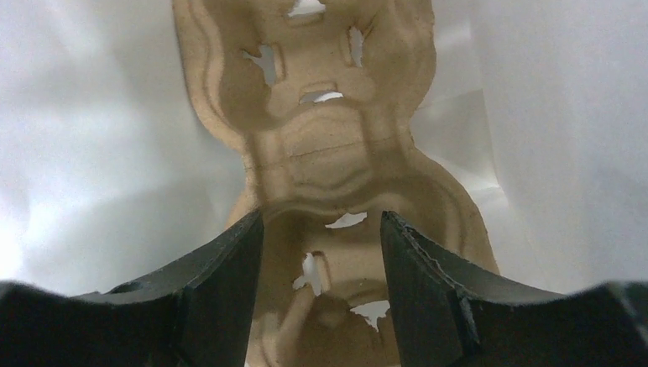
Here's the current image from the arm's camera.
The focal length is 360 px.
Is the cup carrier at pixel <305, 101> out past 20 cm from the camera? no
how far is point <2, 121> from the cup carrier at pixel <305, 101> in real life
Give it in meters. I get 0.125 m.
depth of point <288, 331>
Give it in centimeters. Depth: 14.1 cm.
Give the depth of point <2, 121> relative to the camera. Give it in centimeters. Close to 14.8 cm.
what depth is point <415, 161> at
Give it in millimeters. Approximately 142 mm.
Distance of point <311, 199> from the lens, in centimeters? 14.2 cm or so.
